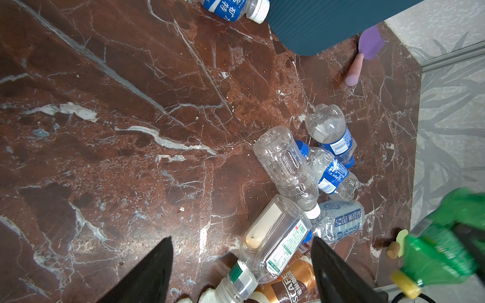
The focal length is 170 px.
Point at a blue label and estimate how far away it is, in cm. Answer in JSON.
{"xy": [336, 173], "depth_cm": 31.6}
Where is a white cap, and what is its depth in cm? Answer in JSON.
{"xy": [258, 16], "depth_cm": 25.1}
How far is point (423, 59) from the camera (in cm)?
62.9
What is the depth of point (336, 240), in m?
0.304
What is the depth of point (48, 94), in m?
0.173
